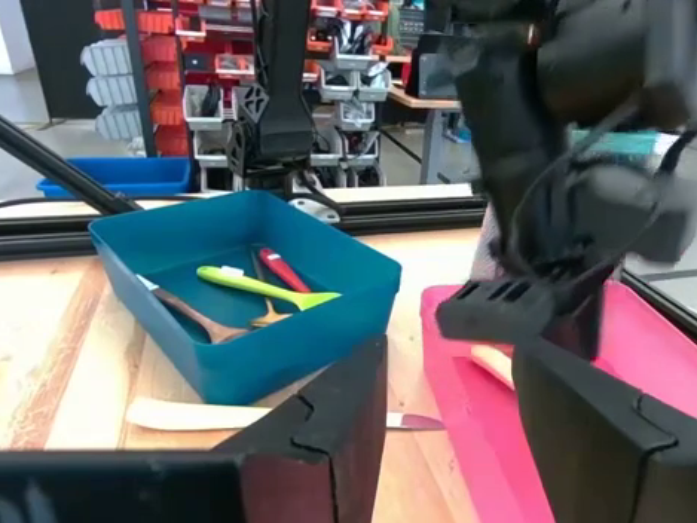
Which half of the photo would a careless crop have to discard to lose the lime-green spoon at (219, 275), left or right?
left

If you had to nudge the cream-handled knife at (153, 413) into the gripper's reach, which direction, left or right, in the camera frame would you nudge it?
right

